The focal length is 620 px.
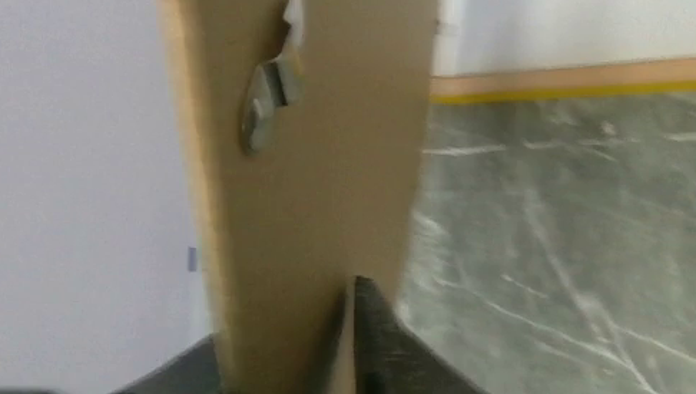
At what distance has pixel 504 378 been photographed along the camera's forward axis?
451 mm

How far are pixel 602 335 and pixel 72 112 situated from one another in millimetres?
517

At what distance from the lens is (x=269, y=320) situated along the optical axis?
0.298 ft

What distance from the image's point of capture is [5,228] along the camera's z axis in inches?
22.27

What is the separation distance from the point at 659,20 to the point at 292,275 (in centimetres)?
40.9

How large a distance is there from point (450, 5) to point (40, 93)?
0.391m

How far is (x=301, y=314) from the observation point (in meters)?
0.106

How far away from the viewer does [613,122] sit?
1.407ft

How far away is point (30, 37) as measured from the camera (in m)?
0.584

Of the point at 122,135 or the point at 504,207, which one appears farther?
the point at 122,135

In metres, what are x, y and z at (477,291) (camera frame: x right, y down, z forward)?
(0.101, 0.074, 0.478)

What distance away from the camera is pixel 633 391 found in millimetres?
389

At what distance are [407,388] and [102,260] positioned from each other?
610 mm

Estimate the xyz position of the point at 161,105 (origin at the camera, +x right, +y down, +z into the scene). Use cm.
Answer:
(-20.5, -10.0, 68.3)

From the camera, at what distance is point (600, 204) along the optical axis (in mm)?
425

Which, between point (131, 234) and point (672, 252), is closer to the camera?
point (672, 252)

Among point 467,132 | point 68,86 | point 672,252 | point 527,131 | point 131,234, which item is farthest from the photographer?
point 131,234

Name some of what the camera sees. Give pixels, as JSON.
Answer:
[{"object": "small metal hanger", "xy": [267, 98]}, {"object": "brown backing board", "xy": [302, 184]}]
